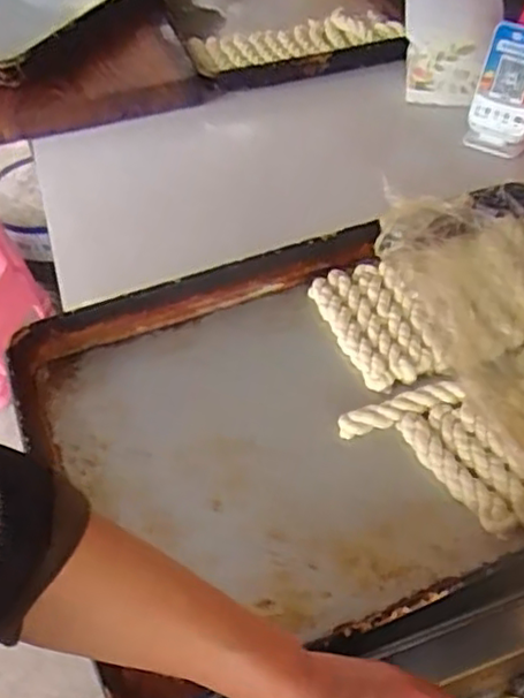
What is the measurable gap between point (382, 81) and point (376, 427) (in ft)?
2.539

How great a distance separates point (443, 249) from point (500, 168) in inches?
16.21

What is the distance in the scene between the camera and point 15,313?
78.58 inches

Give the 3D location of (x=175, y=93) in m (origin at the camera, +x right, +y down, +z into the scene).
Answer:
(-0.125, -0.374, 1.174)

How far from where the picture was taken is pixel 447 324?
73.6cm

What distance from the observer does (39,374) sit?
29.32 inches

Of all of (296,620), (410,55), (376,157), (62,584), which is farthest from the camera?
(376,157)

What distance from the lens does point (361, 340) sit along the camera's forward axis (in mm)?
749

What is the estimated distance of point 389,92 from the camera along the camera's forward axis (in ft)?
4.123

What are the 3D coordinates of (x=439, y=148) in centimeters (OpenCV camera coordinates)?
(28.6, -31.7, 121.0)

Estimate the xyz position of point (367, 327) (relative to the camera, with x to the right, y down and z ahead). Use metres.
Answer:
(0.110, -0.021, 0.757)

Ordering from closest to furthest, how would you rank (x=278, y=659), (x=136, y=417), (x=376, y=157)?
(x=278, y=659)
(x=136, y=417)
(x=376, y=157)

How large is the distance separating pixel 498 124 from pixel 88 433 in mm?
744

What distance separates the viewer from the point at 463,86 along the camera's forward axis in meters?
1.133

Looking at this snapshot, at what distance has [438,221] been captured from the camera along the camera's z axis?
2.612 ft

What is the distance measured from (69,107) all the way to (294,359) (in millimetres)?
632

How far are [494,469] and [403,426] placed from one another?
0.093 meters

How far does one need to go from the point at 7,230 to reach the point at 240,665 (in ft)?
5.818

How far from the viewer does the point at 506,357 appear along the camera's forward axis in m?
0.728

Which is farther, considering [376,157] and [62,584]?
[376,157]

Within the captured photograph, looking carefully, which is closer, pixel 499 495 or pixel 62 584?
pixel 62 584

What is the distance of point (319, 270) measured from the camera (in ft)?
2.675
